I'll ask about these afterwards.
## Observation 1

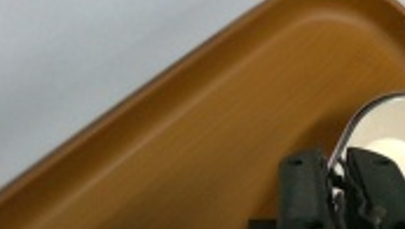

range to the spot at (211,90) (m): 0.164
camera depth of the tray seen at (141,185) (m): 0.148
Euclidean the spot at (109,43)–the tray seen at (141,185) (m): 0.049
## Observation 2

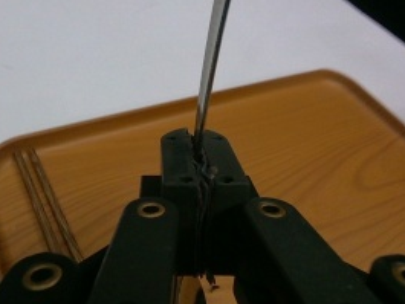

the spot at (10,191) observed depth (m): 0.184
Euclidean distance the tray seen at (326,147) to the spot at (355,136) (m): 0.045
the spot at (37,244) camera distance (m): 0.172
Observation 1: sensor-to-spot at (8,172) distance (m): 0.147
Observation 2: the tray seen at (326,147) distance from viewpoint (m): 0.310
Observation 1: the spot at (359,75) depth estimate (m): 0.178
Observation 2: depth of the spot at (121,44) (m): 0.311
